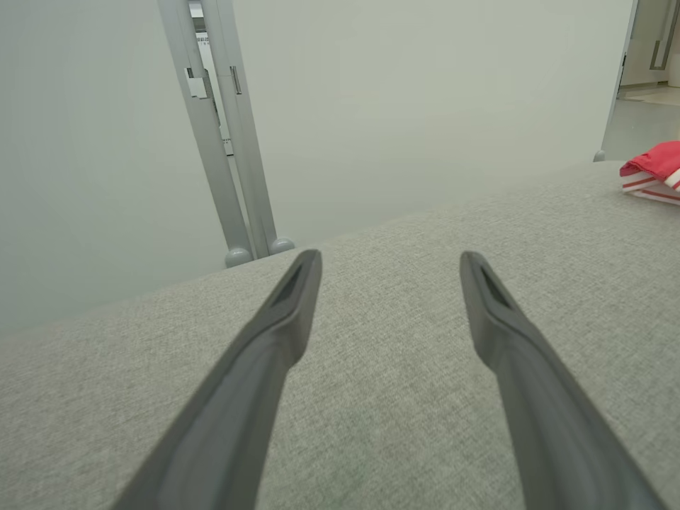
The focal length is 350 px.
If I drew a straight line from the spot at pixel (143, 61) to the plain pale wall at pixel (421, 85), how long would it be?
It comes to 417 millimetres.
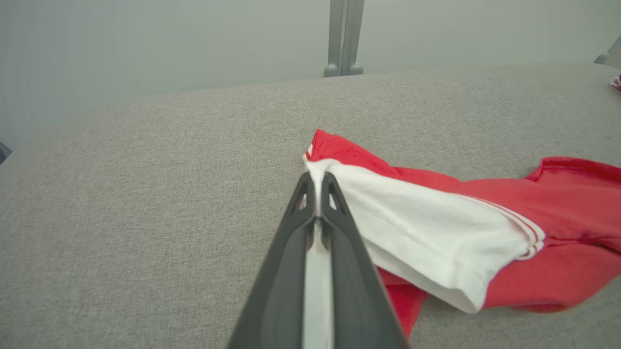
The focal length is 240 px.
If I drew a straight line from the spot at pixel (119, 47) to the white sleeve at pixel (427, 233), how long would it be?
It comes to 719 millimetres.
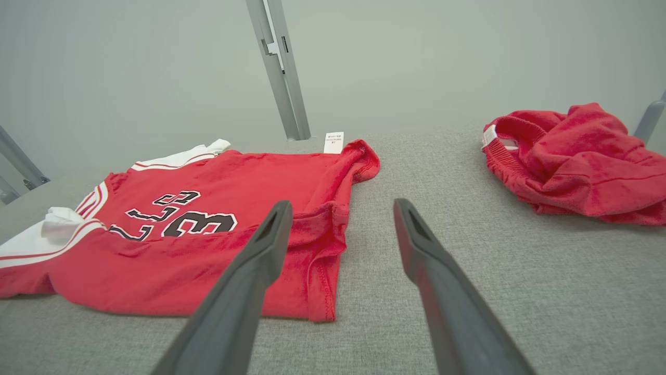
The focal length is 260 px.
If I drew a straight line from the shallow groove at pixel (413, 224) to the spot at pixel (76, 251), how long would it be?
It comes to 332 millimetres.
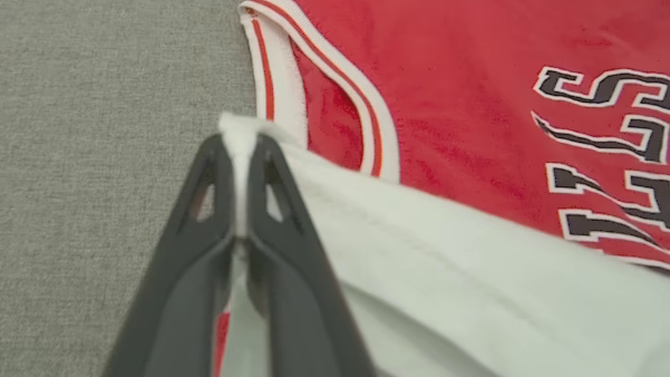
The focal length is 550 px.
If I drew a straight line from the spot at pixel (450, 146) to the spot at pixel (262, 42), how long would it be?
It comes to 98 millimetres.
